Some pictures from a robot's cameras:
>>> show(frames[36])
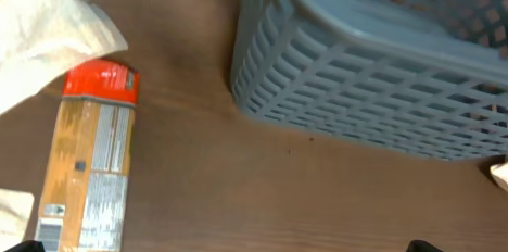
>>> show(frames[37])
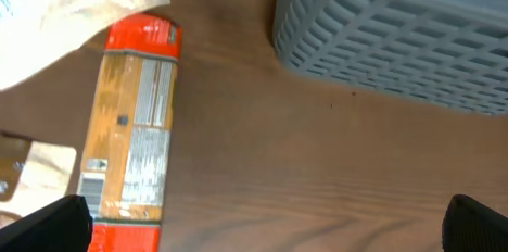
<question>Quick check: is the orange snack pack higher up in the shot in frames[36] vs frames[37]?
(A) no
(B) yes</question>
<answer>(A)</answer>
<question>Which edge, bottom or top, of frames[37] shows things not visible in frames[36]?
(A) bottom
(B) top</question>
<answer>(A)</answer>
